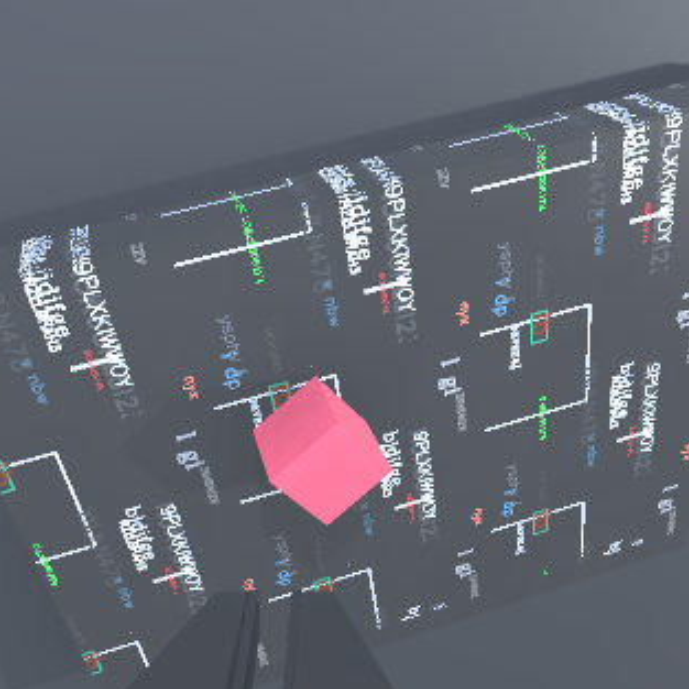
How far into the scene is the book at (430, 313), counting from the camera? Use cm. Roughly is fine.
24 cm
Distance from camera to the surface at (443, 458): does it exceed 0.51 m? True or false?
False
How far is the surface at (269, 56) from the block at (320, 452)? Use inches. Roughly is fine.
4 in
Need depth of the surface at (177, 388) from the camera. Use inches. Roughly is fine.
9 in
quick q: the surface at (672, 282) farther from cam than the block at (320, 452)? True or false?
True
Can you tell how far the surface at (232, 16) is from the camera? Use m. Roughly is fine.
0.20 m
